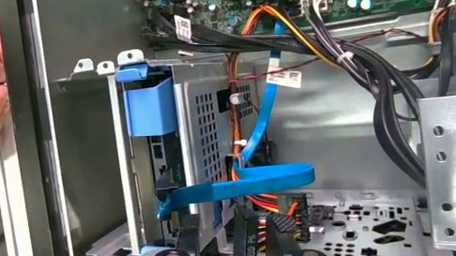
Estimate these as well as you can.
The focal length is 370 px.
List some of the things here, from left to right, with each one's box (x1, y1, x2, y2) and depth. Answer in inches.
1. silver metal bracket: [73, 58, 95, 74]; 8.6 in
2. metal hard drive cage: [97, 50, 258, 255]; 9.1 in
3. silver metal bracket: [97, 61, 115, 75]; 8.4 in
4. blue plastic drive caddy: [115, 63, 177, 137]; 8.0 in
5. silver metal bracket: [117, 49, 145, 66]; 8.1 in
6. black cable bundle: [438, 10, 454, 97]; 8.2 in

